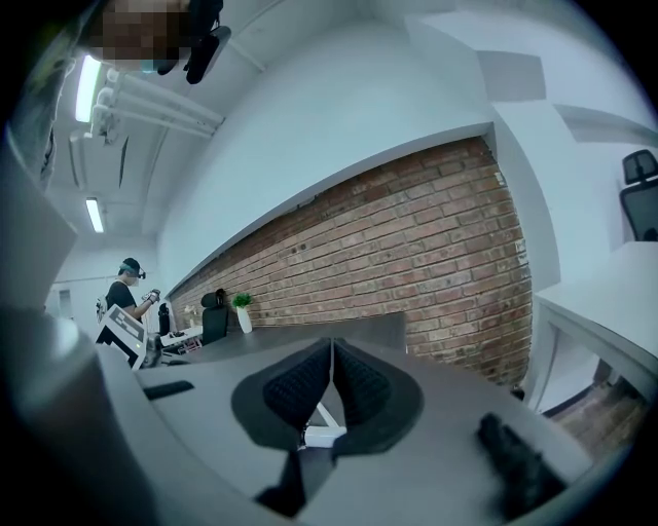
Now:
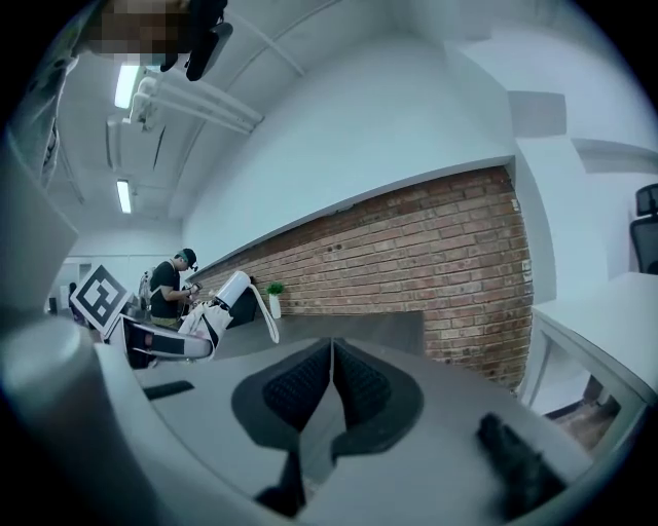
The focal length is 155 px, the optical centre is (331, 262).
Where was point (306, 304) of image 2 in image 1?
[277, 314]
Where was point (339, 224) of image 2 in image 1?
[302, 221]
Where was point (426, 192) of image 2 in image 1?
[394, 174]
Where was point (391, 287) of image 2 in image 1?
[364, 287]
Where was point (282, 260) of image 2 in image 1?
[248, 268]
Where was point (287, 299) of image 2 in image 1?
[257, 310]
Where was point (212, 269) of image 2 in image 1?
[186, 284]
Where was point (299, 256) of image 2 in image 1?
[264, 261]
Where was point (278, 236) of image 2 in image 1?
[242, 242]
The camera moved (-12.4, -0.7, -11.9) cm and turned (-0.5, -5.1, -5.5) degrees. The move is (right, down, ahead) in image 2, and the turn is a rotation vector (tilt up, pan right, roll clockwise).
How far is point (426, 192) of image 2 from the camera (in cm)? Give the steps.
Same point in image 1: (394, 174)
Lens distortion: too large to triangulate
Estimated depth ≈ 73.0 cm
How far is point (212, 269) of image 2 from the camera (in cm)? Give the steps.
Same point in image 1: (186, 284)
Lens distortion: too large to triangulate
Estimated depth ≈ 223.2 cm
